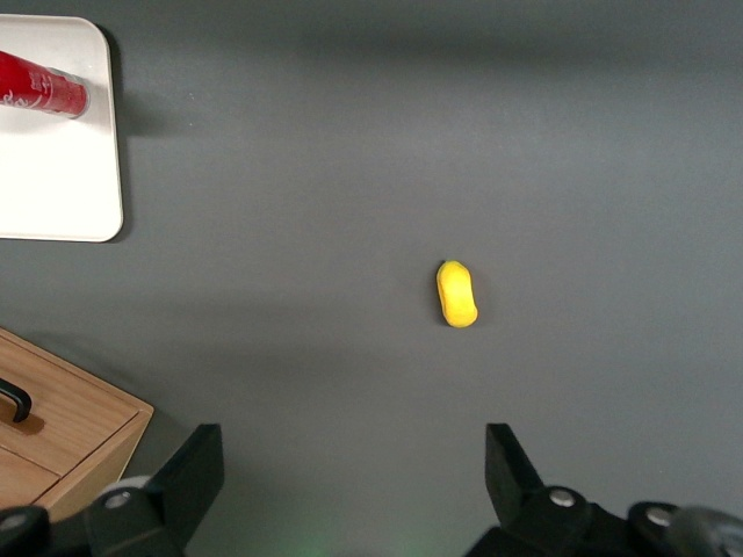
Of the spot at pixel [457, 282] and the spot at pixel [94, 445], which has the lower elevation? spot at pixel [457, 282]
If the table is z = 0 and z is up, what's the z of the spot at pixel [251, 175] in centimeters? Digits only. 0.0
